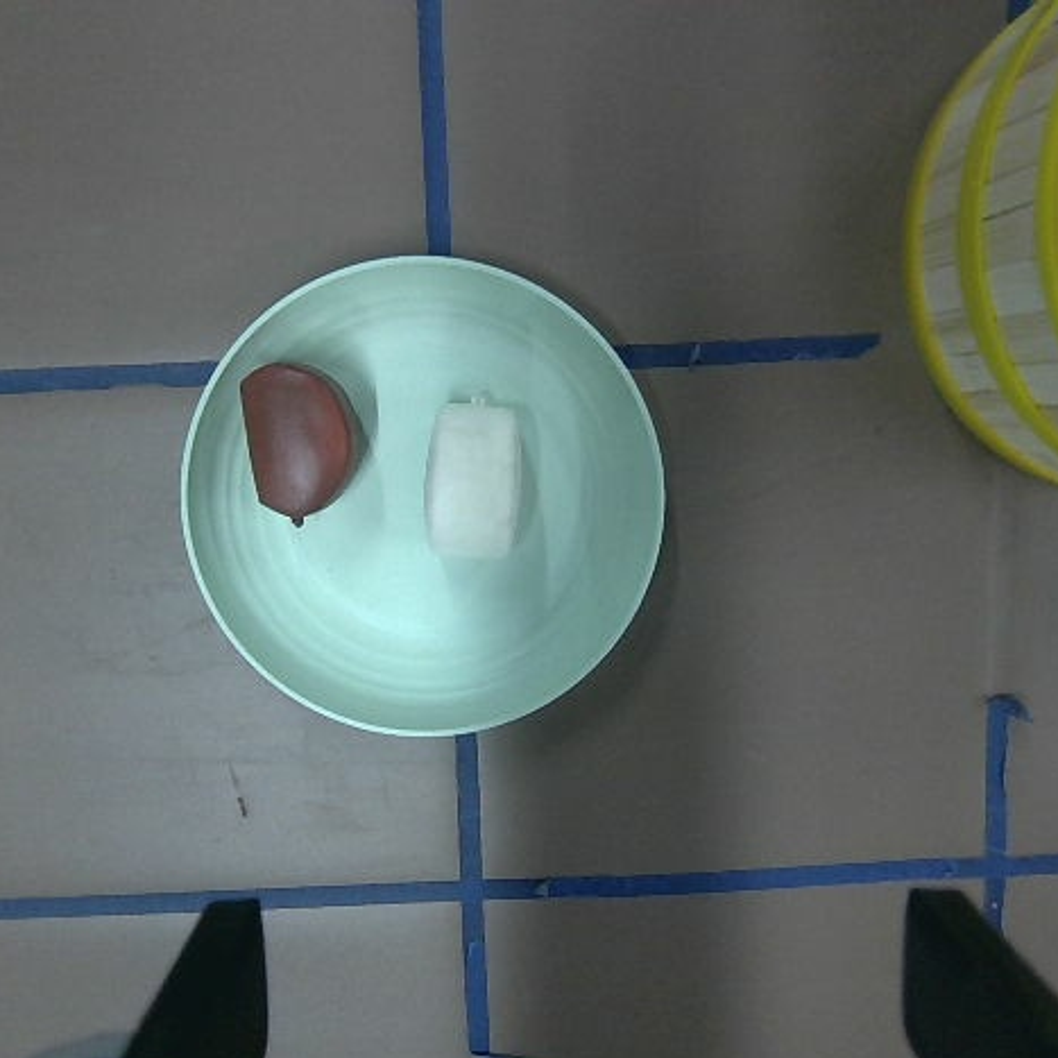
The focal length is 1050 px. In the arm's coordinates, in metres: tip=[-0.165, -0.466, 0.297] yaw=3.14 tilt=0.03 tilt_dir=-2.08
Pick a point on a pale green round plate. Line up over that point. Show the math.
Pale green round plate: at (402, 640)
Where the gripper would land: (518, 619)
Offset right in the image ≈ -0.051 m
Offset up in the image ≈ -0.008 m
Image right, in the arm's axes = (cos(yaw), sin(yaw)) = (cos(3.14), sin(3.14)) = (-1.000, 0.002)
Image up, in the arm's axes = (-sin(yaw), cos(yaw)) = (-0.002, -1.000)
Move = offset right × image right + offset up × image up = -0.051 × (-1.000, 0.002) + (-0.008) × (-0.002, -1.000) = (0.051, 0.008) m
New position = tip + move = (-0.165, -0.466) + (0.051, 0.008) = (-0.114, -0.458) m
Distance to move = √(0.051² + 0.008²) = 0.052 m
Lined up before the move (within 0.02 m)? 0.052 ≥ 0.02, so no
